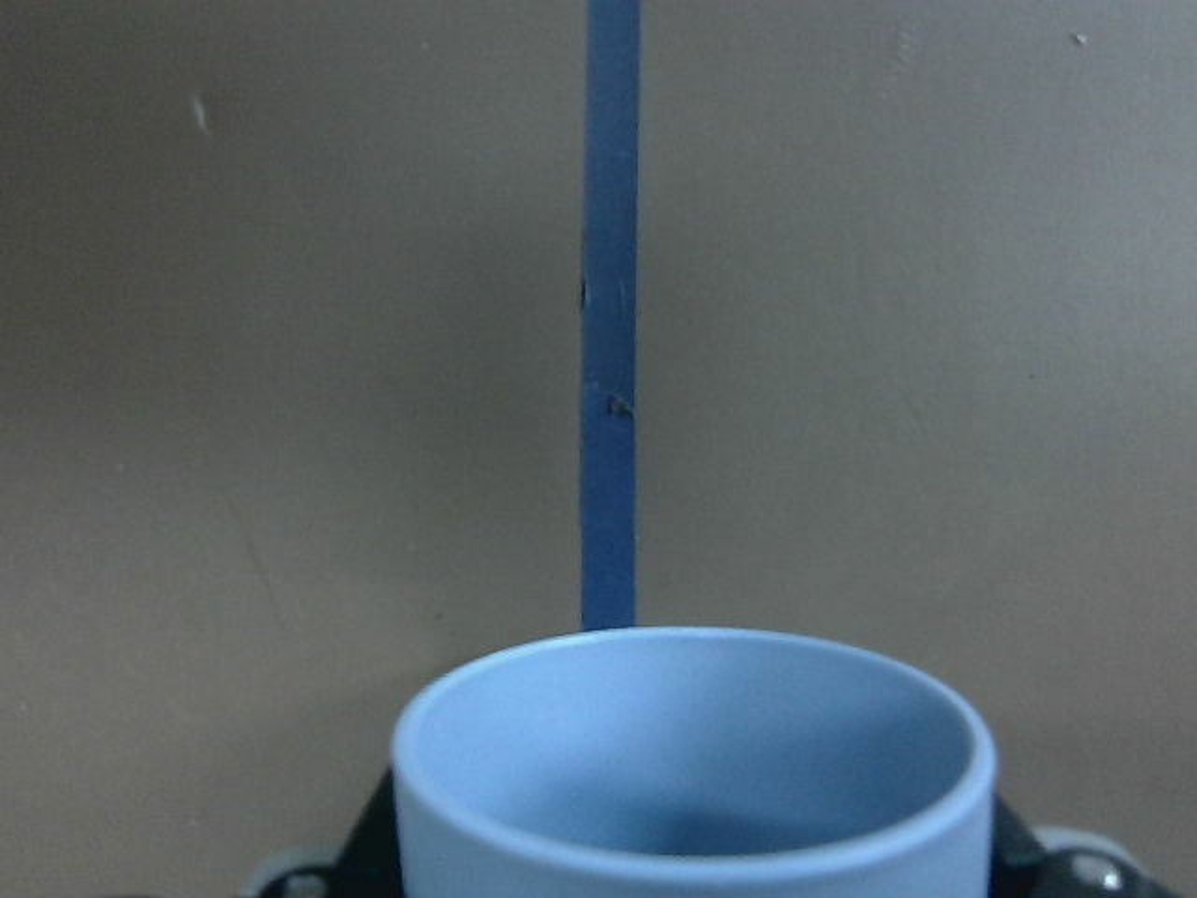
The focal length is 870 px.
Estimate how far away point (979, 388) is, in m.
0.17
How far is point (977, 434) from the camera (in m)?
0.17
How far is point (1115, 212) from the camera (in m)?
0.17
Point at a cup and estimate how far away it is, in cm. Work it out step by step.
Position in the image: (663, 762)
Endpoints: (393, 762), (995, 762)
Apparent size = 995 - 393 = 602 px
Actual size: about 10.2 cm
Depth = focal length * actual size / apparent size = 870 * 10.2 / 602 = 14.7 cm
